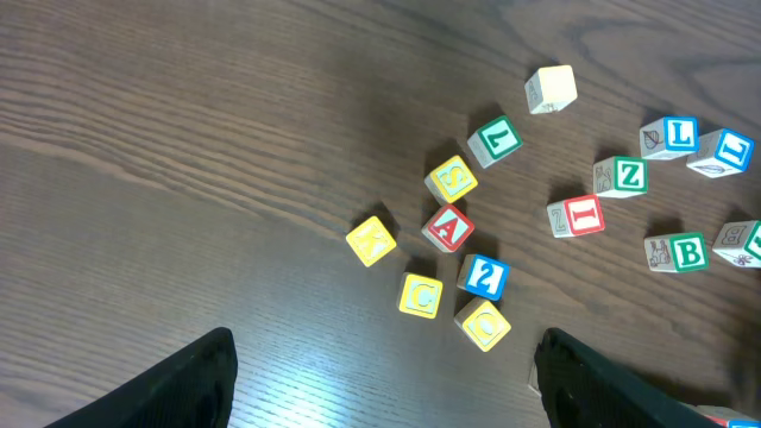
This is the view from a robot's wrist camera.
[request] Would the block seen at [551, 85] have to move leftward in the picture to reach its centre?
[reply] yes
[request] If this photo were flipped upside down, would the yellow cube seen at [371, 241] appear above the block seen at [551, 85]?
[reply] yes
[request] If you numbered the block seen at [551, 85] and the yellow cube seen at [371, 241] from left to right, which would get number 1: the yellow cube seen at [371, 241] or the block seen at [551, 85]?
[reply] the yellow cube
